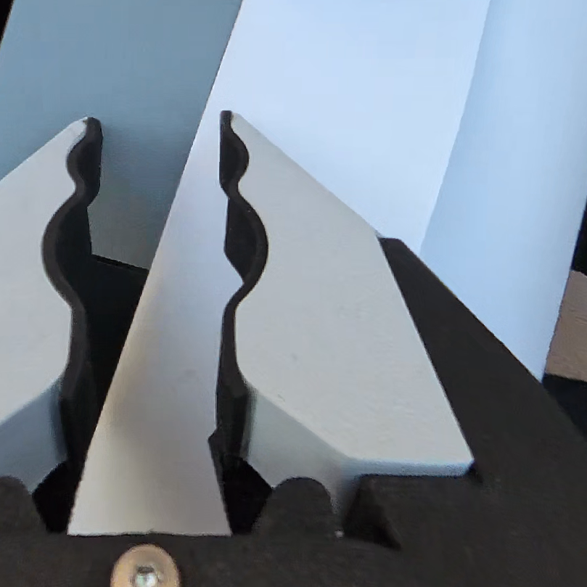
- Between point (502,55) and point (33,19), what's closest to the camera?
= point (33,19)
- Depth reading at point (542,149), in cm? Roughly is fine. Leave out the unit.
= 18
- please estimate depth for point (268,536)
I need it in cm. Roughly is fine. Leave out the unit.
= 6
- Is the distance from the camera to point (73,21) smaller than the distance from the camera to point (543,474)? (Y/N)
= N.
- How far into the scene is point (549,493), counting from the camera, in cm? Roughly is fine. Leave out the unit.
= 7
